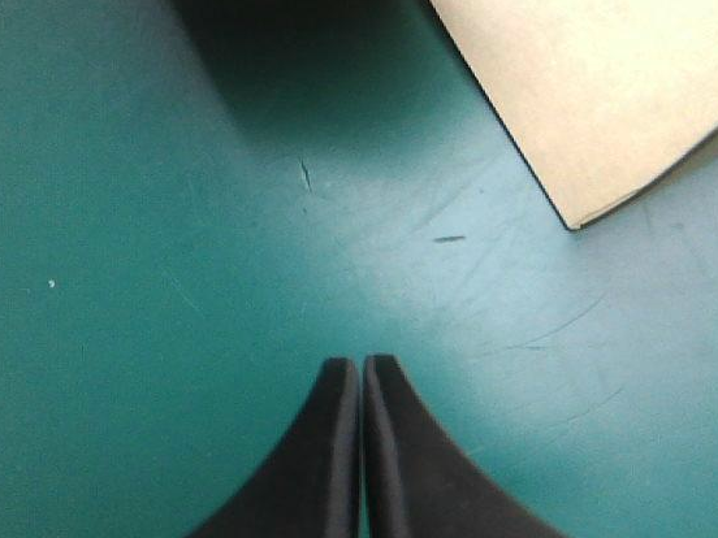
Query: please estimate depth for point [693, 489]
(Unit: meters)
Result: 0.188m
Query: Along the viewing direction, how far away is point [280, 419] (meters)?
Result: 0.196m
Query: How far is point [213, 112] from where the picture was taken (meters)?
Result: 0.208m
Query: Need depth of point [230, 384] from the camera. (Unit: meters)
Result: 0.198m
